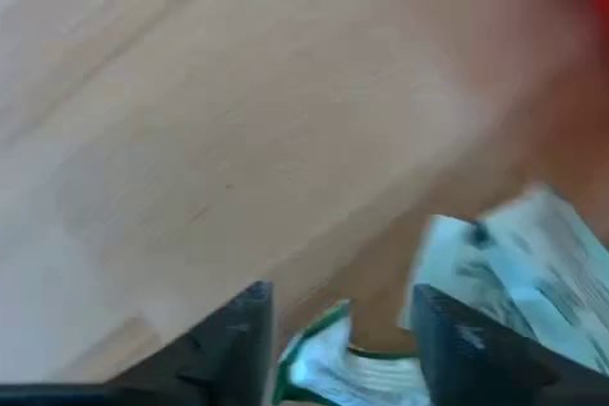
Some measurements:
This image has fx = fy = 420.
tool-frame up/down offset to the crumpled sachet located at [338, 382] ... Down: 2.2 centimeters.
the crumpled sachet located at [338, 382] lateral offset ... Left: 0.2 centimeters.
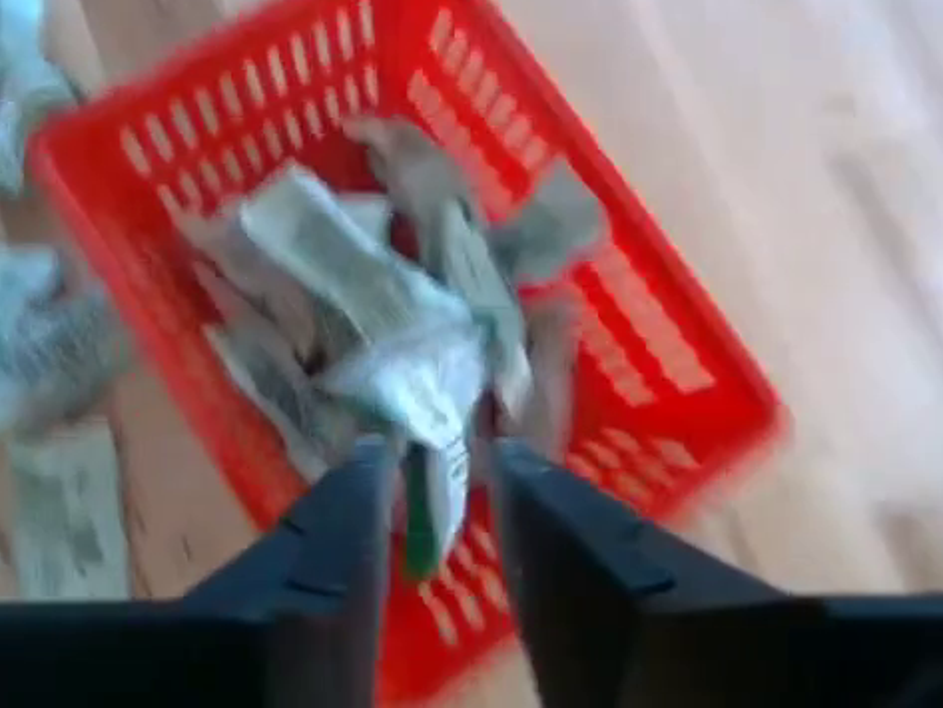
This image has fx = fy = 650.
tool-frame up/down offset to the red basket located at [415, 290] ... Up: 1.4 centimeters.
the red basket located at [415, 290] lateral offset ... Left: 0.3 centimeters.
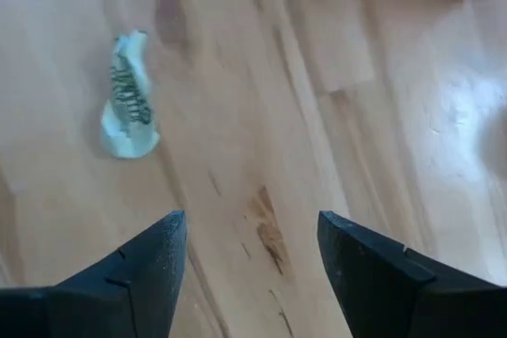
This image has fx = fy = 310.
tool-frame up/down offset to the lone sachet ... Up: 3.6 centimeters.
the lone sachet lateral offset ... Left: 5.7 centimeters.
